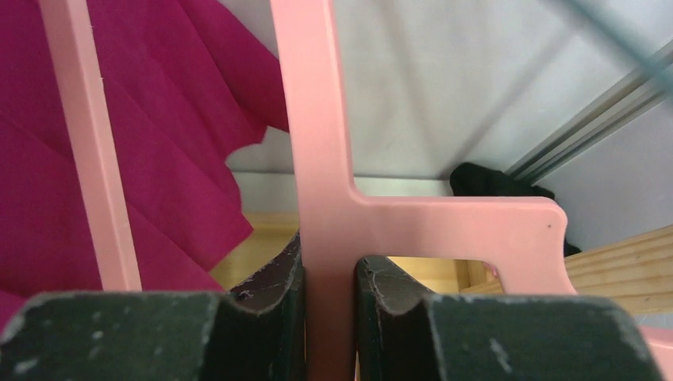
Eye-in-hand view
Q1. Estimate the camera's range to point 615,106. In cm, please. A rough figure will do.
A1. 37 centimetres

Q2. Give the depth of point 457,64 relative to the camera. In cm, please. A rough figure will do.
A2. 33 centimetres

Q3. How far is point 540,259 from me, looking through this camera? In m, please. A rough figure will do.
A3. 0.10 metres

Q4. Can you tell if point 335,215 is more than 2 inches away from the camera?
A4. yes

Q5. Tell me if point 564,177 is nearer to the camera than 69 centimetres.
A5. yes

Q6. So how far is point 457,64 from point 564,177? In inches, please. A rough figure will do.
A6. 10 inches

